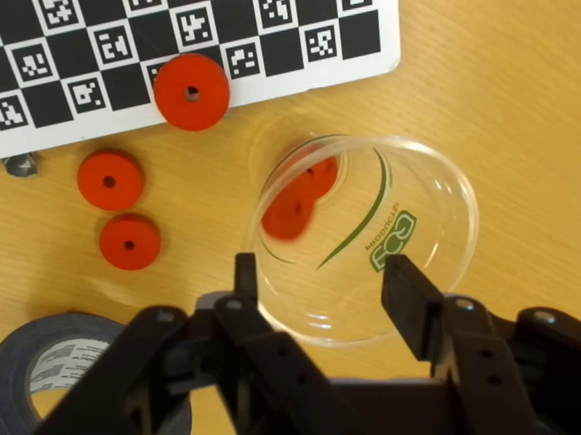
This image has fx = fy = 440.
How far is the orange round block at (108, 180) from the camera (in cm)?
24.0
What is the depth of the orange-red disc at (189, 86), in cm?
20.8
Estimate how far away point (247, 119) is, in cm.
25.6
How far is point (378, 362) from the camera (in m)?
0.356
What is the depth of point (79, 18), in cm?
20.8
